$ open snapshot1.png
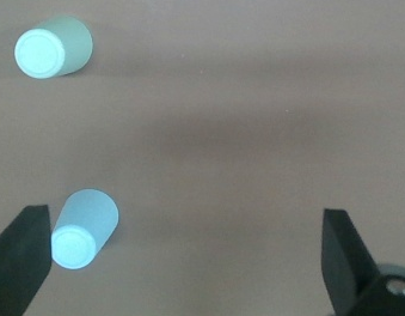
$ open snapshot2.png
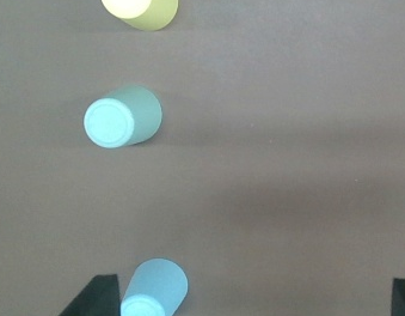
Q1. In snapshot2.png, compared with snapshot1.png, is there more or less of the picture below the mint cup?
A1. Less.

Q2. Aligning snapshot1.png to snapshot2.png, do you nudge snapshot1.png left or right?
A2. Right.

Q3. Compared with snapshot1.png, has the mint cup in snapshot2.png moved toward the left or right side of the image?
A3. Right.

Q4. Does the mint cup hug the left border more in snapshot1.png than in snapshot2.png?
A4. Yes.

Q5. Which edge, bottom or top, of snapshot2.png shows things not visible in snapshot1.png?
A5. Top.

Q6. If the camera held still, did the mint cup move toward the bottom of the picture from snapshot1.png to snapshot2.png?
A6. Yes.

